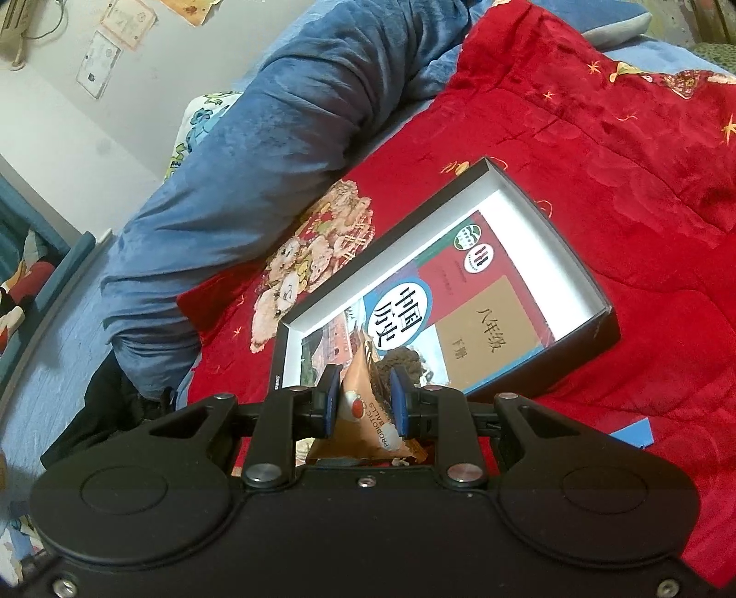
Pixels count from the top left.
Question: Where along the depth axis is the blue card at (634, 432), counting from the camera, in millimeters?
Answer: 126 millimeters

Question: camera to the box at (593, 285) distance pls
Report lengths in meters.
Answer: 0.16 meters

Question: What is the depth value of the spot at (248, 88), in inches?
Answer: 22 inches

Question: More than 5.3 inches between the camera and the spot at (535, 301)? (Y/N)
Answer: Y

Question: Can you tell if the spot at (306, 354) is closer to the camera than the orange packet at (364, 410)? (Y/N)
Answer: N

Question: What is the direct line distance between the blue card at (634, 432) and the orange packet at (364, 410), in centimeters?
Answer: 14 centimeters

